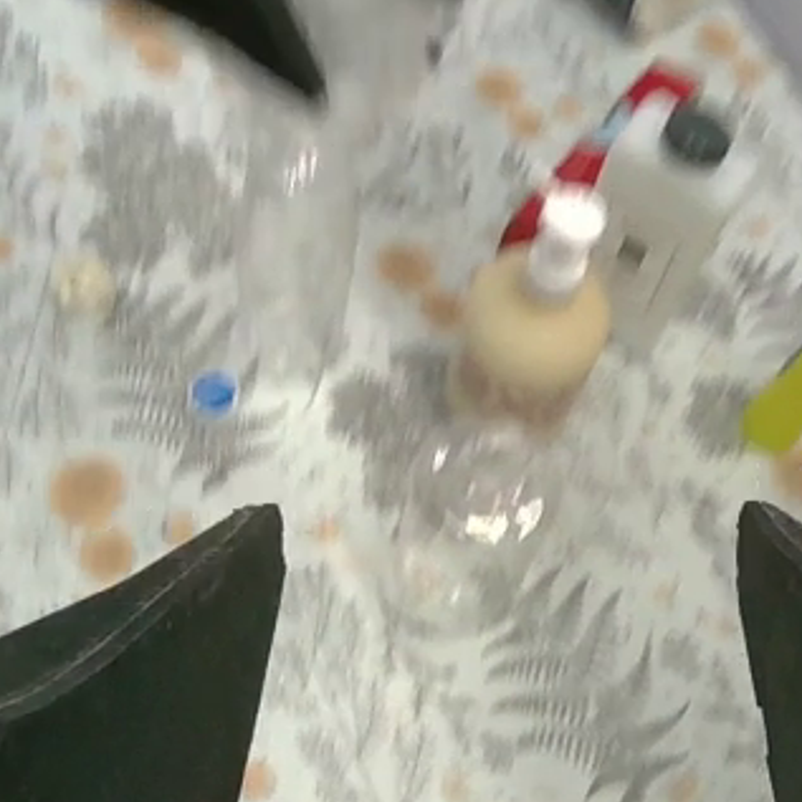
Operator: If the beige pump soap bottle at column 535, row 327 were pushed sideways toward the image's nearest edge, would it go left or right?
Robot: right
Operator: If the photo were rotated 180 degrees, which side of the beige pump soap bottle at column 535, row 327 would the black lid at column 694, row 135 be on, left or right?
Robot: left
